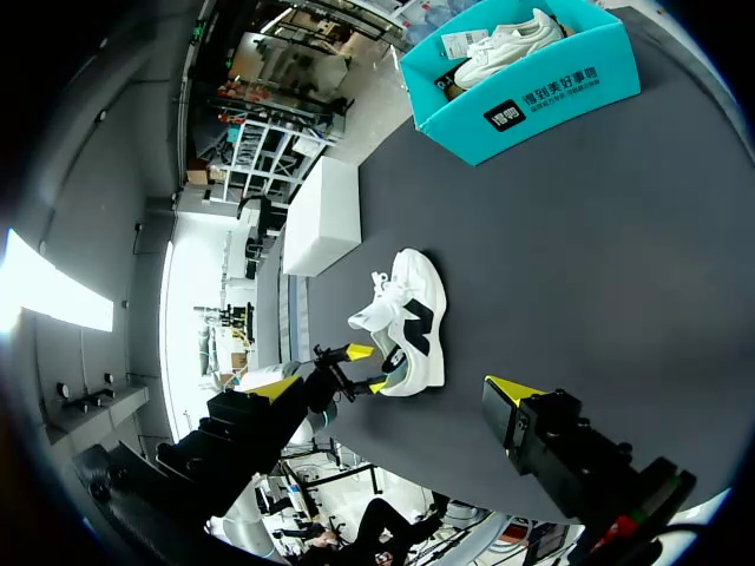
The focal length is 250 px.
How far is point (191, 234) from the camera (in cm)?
352.1
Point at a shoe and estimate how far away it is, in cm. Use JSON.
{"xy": [402, 318], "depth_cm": 43.8}
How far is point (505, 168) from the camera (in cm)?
37.6
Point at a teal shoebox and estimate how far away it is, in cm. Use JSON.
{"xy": [504, 118], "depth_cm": 29.5}
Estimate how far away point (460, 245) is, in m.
0.453
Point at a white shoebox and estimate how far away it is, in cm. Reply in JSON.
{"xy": [323, 226], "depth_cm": 65.0}
